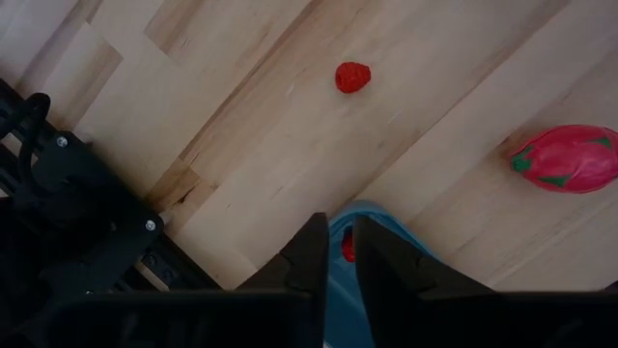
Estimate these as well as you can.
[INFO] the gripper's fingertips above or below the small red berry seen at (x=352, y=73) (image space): Below.
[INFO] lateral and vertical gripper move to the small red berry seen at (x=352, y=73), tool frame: Right 2.1 cm and up 4.8 cm.
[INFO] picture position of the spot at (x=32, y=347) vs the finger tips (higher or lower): Lower.
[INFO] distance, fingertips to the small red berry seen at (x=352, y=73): 15.8 cm.
